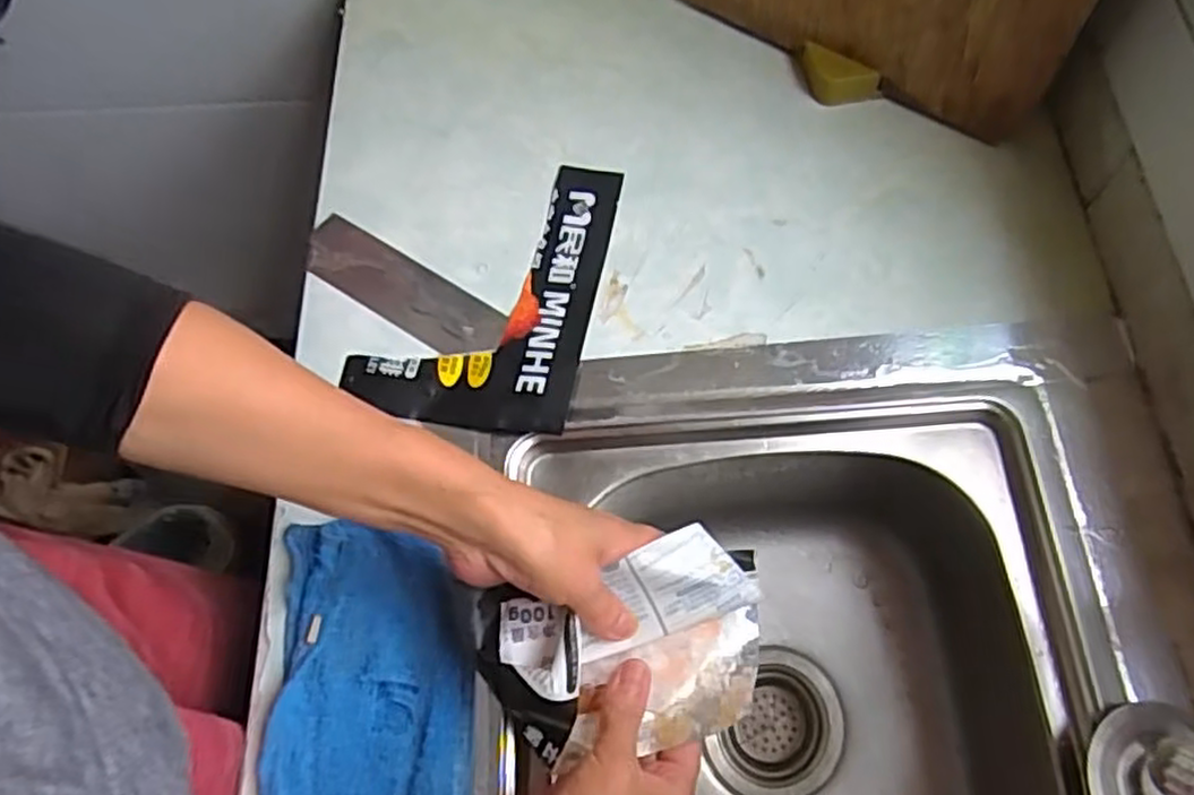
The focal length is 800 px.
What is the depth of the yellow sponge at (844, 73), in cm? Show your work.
Endpoints: (797, 59), (880, 96)
Physical size ≈ 7.5 cm
Size in pixels = √((880 - 797)² + (96 - 59)²) = 91 px
Depth = focal length · physical size / size in pixels = 800 · 7.5 / 91 = 65.9 cm
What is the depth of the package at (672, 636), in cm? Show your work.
Endpoints: (484, 681), (760, 593)
Physical size ≈ 16.2 cm
Size in pixels = √((760 - 484)² + (681 - 593)²) = 290 px
Depth = focal length · physical size / size in pixels = 800 · 16.2 / 290 = 44.7 cm
